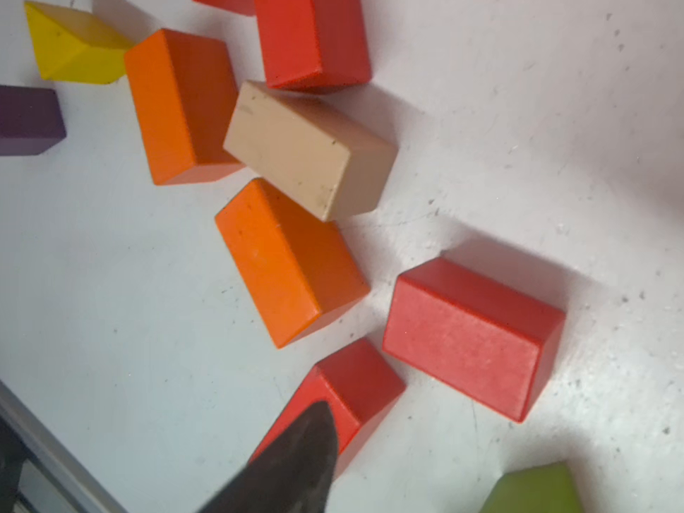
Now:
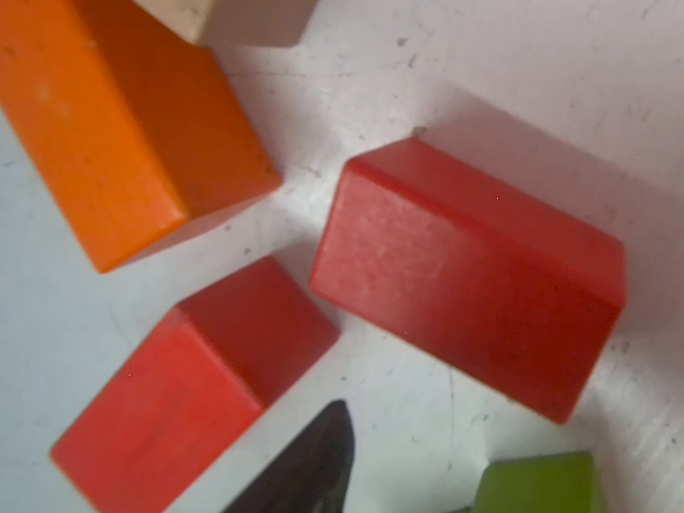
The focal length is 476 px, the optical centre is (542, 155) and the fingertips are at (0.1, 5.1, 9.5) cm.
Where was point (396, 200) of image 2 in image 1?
[424, 293]
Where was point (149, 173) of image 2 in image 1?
[302, 290]
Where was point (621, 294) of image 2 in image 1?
[563, 342]
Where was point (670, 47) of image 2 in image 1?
[576, 190]
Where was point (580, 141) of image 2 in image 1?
[533, 250]
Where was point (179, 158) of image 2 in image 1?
[317, 281]
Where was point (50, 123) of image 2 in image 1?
[257, 269]
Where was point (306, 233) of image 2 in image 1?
[383, 320]
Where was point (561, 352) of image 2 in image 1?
[523, 378]
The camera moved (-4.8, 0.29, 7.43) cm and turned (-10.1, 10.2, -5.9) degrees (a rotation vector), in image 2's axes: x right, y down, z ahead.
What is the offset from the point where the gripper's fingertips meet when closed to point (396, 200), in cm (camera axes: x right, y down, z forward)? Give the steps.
Same point in image 1: (424, 293)
Lens distortion: small
Without the rotation = (424, 293) rotated by (10.1, -10.2, 5.9) degrees = (325, 194)
Parallax in x = 325 − 396 = -71 px
Pixels from centre = 325 − 542 = -217 px
Depth = (focal length × move right − pixels from centre × move ahead) / parallax = (476 × (-4.8) − (-217) × 7.43) / (-71) = (-2284.8 − (-1612.31)) / (-71) = -672.49 / (-71) = 9.5 cm
Right of the camera = (x − centre x) × depth / focal length = (396 − 542) × 9.5 / 476 = -2.9 cm
Down from the camera = (y − centre y) × depth / focal length = (200 − 155) × 9.5 / 476 = 0.9 cm
Offset = (right, down, depth) − fingertips = (-2.9, 0.9, 9.5) − (0.1, 5.1, 9.5) = (-3.0, -4.2, 0.0) cm
Would closing now pinch that exact spot? no
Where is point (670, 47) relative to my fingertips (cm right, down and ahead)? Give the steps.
Same point in image 1: (576, 190)
Lens distortion: small
Without the rotation = (576, 190) rotated by (10.1, -10.2, 5.9) degrees = (491, 105)
Parallax in x = 491 − 670 = -179 px
Pixels from centre = 491 − 542 = -51 px
Depth = (focal length × move right − pixels from centre × move ahead) / parallax = (476 × (-4.8) − (-51) × 7.43) / (-179) = (-2284.8 − (-378.93)) / (-179) = -1905.87 / (-179) = 10.6 cm
Right of the camera ≈ 2.9 cm
Down from the camera ≈ -2.2 cm
Offset = (right, down, depth) − fingertips = (2.9, -2.2, 10.6) − (0.1, 5.1, 9.5) = (2.8, -7.3, 1.1) cm
Would closing now pinch that exact spot? no
